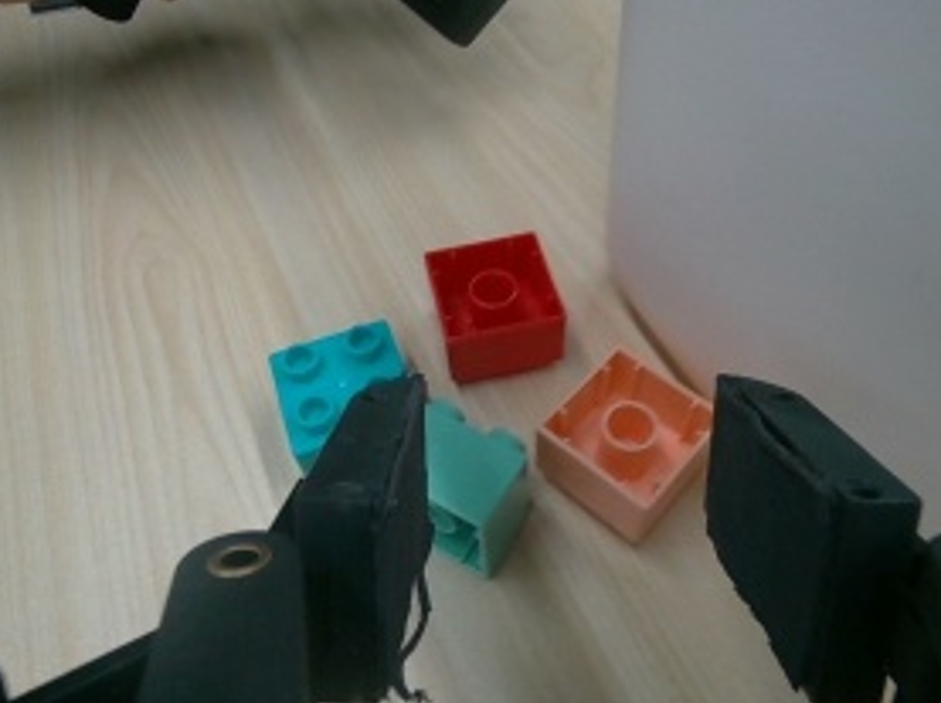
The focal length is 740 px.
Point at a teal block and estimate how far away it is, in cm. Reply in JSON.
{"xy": [477, 494], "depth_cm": 15.1}
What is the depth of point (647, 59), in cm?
14.7
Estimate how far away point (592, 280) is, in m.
0.22
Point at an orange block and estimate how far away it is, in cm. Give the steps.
Pixel: (623, 439)
Edge pixels: (580, 500), (670, 381)
Size in pixels = sqrt((670 - 580)**2 + (500 - 381)**2) = 149 px
True size ~ 3.5 cm
Depth = focal length * true size / size in pixels = 740 * 3.5 / 149 = 17.4 cm
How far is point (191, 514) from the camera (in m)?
0.18
